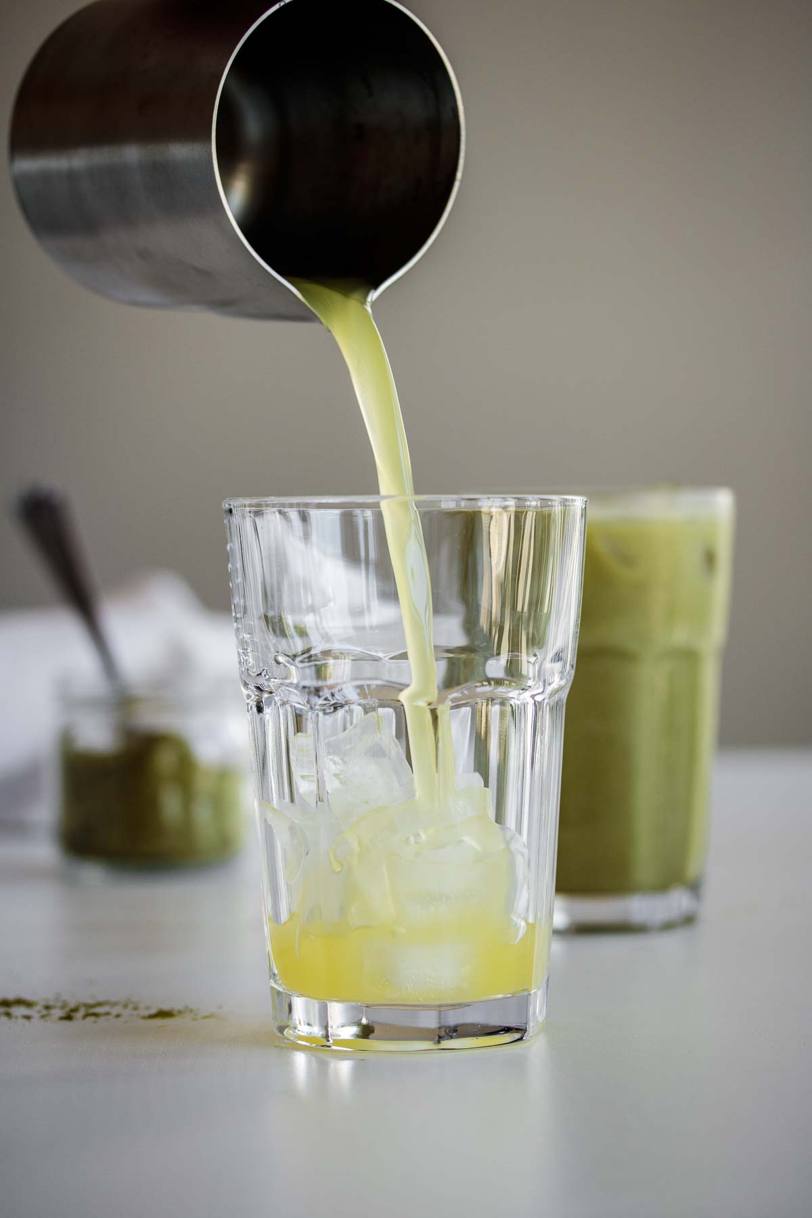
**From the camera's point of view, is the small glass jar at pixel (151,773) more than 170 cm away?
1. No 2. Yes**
1

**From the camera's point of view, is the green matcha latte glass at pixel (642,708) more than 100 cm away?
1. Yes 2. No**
2

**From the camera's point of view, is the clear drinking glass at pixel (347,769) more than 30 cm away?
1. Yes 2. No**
1

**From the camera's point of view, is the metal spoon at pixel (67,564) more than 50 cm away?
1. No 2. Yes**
2

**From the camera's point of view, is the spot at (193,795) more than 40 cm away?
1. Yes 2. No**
1

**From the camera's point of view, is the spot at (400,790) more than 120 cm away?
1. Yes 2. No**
2

